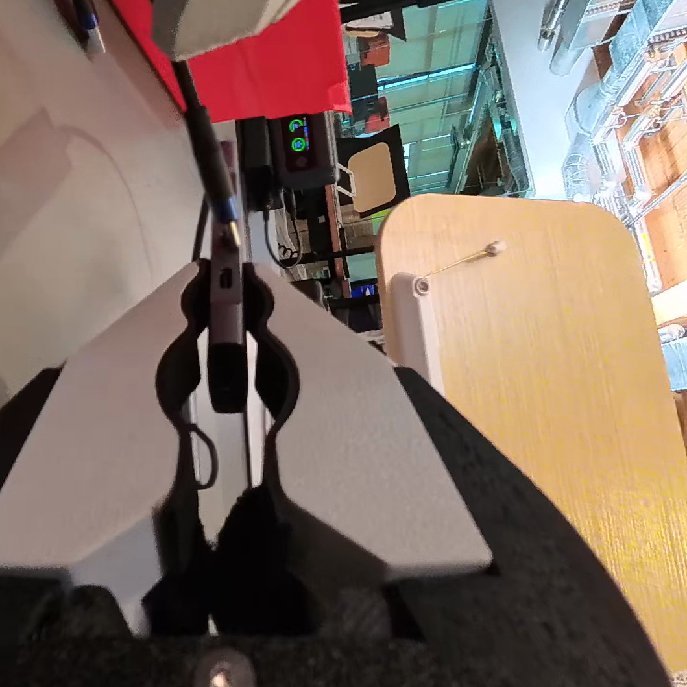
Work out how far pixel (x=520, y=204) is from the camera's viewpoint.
43.9 cm
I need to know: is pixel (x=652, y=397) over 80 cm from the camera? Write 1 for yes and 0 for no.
0
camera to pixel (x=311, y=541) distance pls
7.0 cm
